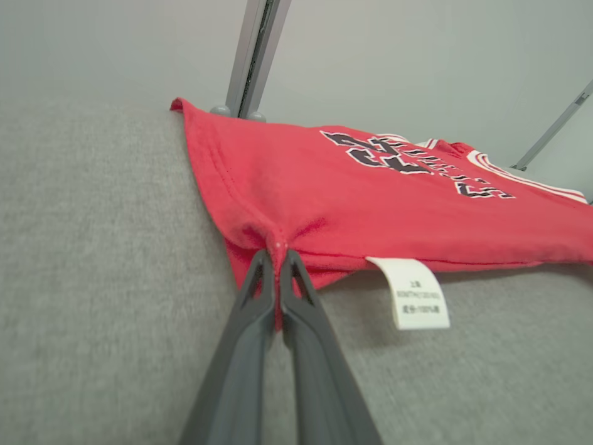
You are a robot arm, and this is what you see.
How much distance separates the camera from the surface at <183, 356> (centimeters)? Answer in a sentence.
I'd say 10 centimeters.
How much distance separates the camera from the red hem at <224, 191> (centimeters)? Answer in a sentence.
I'd say 15 centimeters.
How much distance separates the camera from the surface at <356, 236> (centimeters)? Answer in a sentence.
I'd say 14 centimeters.
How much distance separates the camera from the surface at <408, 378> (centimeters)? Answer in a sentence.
I'd say 12 centimeters.
